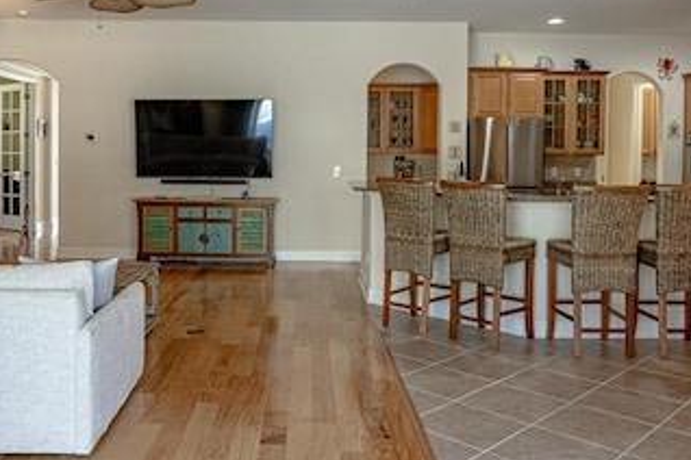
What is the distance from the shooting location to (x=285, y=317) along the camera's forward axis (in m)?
5.61

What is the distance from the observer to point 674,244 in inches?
183

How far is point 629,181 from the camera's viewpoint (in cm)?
1000

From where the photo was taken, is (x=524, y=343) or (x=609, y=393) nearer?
(x=609, y=393)

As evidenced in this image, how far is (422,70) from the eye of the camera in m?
8.38

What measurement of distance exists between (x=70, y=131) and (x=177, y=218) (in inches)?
68.6

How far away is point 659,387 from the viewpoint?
4266 mm

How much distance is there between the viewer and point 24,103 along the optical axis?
34.1ft

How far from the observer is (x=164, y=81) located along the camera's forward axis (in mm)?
7939

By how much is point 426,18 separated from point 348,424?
17.8 feet

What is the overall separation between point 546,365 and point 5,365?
313 centimetres

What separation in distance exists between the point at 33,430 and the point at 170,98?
550 cm

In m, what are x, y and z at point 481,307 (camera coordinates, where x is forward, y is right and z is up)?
(5.15, 0.94, -0.53)

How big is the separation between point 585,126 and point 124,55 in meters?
5.81

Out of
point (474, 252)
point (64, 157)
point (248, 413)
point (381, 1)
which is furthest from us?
point (64, 157)

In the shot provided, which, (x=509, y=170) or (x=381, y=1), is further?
(x=509, y=170)

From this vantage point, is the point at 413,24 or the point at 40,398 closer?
the point at 40,398

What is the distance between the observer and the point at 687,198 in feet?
15.0

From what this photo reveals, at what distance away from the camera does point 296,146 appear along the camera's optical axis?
26.8 feet

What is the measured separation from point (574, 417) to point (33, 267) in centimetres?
271

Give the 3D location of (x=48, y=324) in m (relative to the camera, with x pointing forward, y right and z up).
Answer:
(2.93, -1.25, -0.39)

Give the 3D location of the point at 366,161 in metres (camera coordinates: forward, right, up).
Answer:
(8.34, 0.23, 0.83)

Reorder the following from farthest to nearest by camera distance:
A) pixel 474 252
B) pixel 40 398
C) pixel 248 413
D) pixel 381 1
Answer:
pixel 381 1 > pixel 474 252 > pixel 248 413 > pixel 40 398
